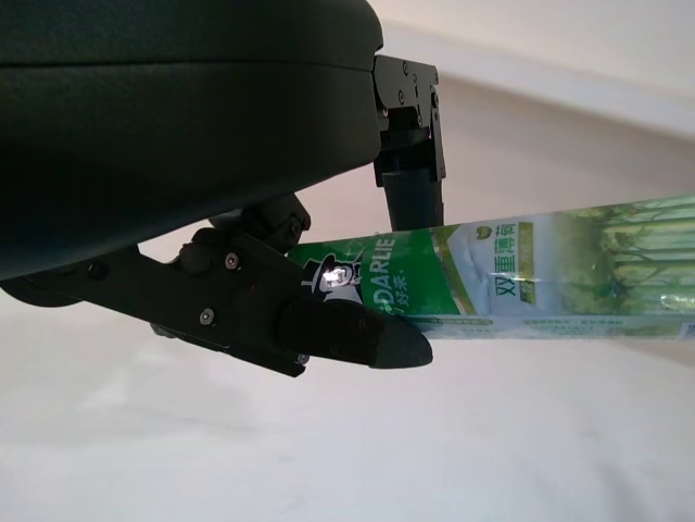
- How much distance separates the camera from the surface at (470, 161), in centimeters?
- 57.4 cm
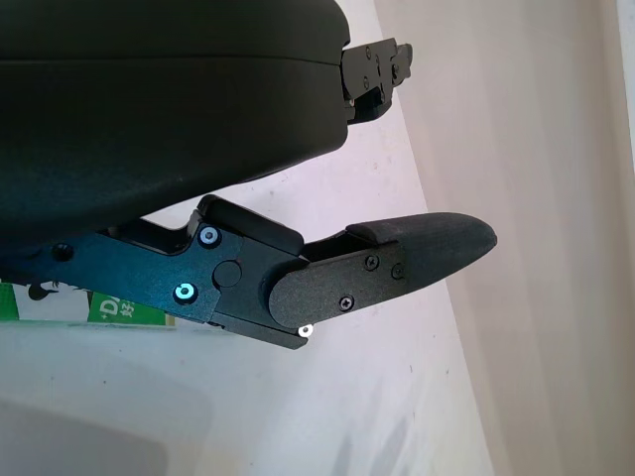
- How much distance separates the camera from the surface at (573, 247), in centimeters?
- 53.5 cm
